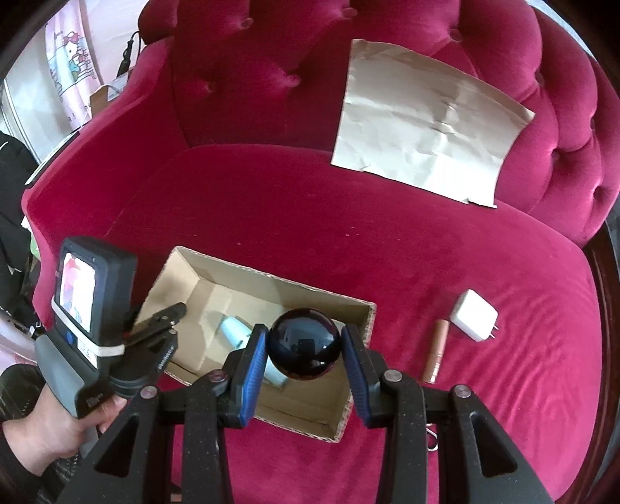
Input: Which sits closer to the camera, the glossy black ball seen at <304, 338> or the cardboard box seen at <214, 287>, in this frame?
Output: glossy black ball
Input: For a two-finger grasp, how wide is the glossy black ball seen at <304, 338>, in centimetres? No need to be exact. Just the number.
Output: 3
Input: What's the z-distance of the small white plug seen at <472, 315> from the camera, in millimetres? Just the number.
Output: 218
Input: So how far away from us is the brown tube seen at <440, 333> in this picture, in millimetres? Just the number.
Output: 225
